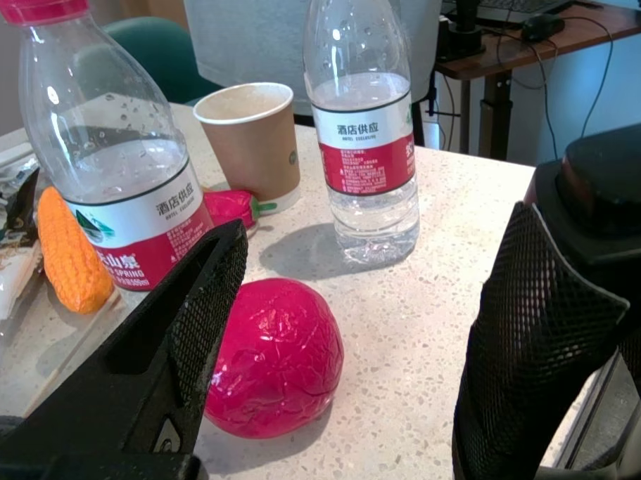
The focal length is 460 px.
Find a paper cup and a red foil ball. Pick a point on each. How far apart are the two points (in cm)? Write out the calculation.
Paper cup: pixel (252, 137), depth ~ 35.3 cm
Red foil ball: pixel (276, 358), depth ~ 20.3 cm
Difference in the image plane ~ 14.9 cm
Depth difference = 35.3 - 20.3 = 15.0 cm
Distance = sqrt(difference in the image plane**2 + depth difference**2) = sqrt(14.9**2 + 15.0**2) = 21.1 cm
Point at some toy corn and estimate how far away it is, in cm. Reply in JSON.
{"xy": [70, 256], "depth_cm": 32.0}
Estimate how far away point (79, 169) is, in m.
0.202
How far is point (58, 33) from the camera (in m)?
0.181
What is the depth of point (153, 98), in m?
0.215
